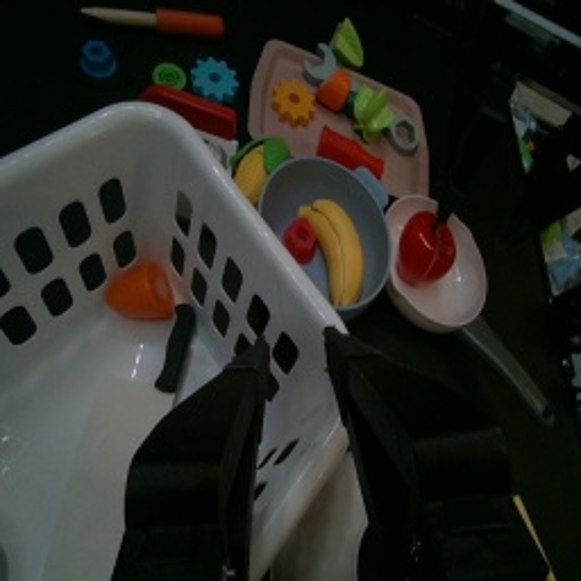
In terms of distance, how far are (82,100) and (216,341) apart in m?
0.25

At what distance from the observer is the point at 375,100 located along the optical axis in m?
0.43

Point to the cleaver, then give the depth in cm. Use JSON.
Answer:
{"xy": [112, 455], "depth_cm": 23.3}

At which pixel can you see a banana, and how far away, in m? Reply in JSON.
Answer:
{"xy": [337, 239], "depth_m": 0.338}

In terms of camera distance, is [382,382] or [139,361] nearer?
[382,382]

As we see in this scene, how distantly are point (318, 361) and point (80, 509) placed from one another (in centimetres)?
16.4

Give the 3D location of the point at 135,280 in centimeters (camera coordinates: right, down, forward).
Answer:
(-11.3, -0.7, 26.6)

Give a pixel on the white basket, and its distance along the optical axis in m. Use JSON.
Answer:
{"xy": [94, 182], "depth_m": 0.215}

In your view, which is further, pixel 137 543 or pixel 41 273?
pixel 41 273

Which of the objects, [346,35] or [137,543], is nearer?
[137,543]

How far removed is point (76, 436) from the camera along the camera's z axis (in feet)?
0.78

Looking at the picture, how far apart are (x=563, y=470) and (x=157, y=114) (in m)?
0.43

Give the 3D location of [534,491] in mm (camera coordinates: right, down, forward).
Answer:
(233, 138, 325)

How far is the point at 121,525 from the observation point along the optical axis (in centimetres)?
21.9

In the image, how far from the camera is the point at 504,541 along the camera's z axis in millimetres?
65

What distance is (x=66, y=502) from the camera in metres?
0.22

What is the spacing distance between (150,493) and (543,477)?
391mm

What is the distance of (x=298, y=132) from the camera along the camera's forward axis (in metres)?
0.43

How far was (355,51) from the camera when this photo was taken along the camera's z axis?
499 mm

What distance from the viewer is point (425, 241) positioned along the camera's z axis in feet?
1.08

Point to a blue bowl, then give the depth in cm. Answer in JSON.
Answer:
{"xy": [284, 216], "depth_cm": 35.5}
